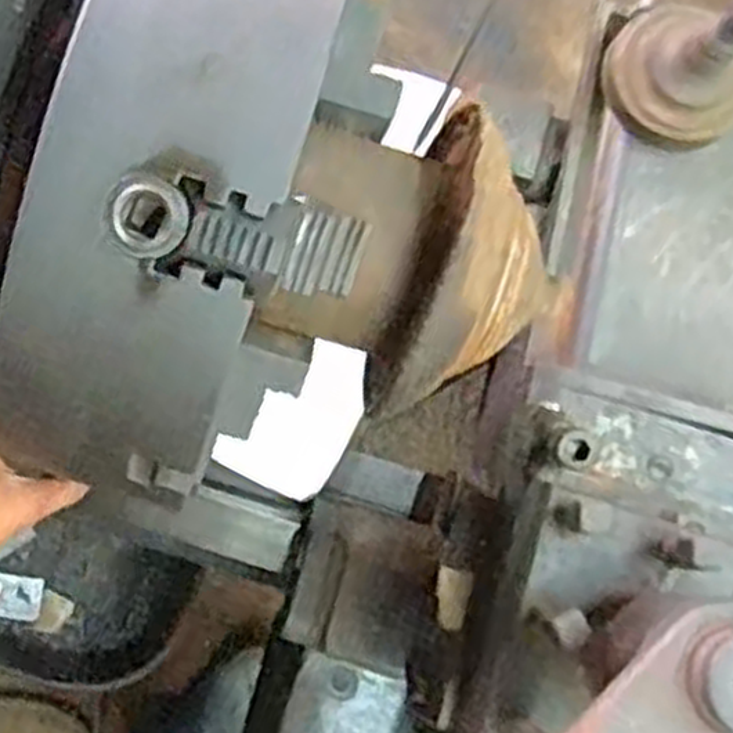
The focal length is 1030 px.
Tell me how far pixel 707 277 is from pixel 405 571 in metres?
0.254

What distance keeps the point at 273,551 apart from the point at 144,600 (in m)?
0.374

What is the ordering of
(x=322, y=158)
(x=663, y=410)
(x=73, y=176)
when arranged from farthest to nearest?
(x=663, y=410) > (x=322, y=158) > (x=73, y=176)

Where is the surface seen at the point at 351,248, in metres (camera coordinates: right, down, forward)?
(-0.008, -0.050, 0.435)

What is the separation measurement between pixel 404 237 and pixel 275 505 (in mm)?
251

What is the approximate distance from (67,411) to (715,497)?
40.0 centimetres

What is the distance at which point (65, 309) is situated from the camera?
36.6 cm

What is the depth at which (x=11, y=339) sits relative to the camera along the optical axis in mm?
374

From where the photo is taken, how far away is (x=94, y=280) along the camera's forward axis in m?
0.359

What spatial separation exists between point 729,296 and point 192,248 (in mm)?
409

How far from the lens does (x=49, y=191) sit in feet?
1.149

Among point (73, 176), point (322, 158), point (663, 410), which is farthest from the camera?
point (663, 410)

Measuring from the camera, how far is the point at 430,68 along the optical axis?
1178 millimetres

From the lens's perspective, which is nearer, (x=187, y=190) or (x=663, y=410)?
(x=187, y=190)

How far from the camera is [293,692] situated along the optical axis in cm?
62.2

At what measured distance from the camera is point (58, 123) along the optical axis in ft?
1.141

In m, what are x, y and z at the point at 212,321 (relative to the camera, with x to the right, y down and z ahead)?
(-0.057, -0.017, 0.371)

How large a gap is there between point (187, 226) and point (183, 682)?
1.047 meters

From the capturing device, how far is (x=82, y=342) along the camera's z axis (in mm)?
374

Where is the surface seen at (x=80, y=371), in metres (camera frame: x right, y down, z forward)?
(-0.110, 0.002, 0.382)

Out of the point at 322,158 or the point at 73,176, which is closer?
the point at 73,176

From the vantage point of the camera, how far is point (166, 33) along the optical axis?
348 millimetres
